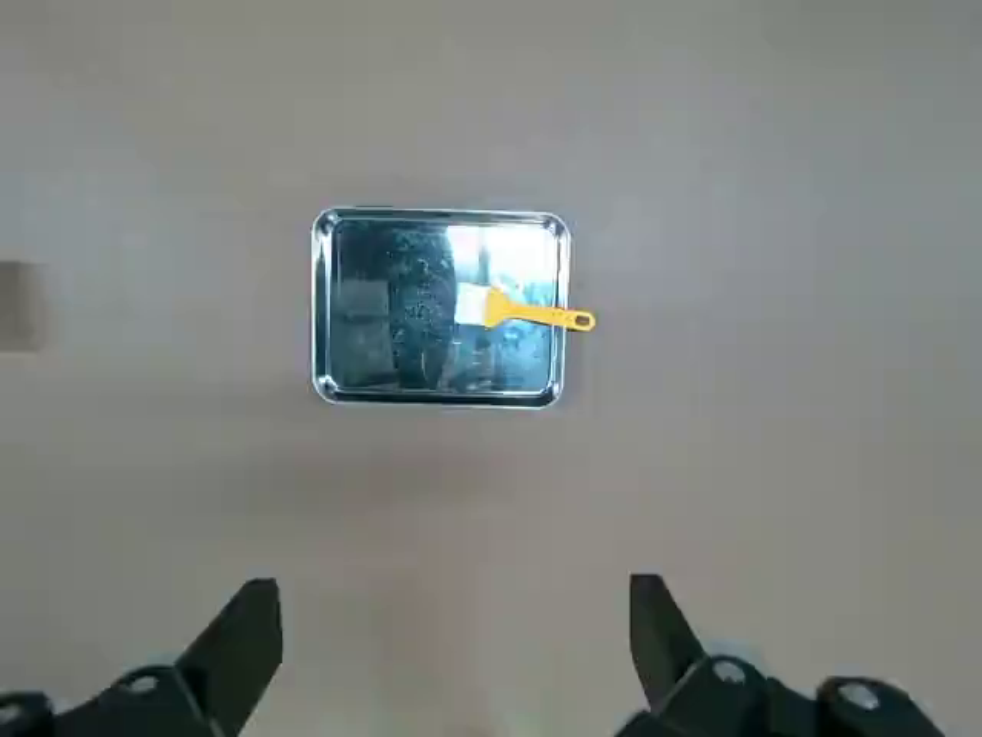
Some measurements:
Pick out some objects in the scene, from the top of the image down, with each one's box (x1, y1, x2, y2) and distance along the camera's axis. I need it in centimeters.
1. silver metal tray: [311, 207, 571, 408], 63.1 cm
2. yellow brush: [456, 283, 595, 332], 63.3 cm

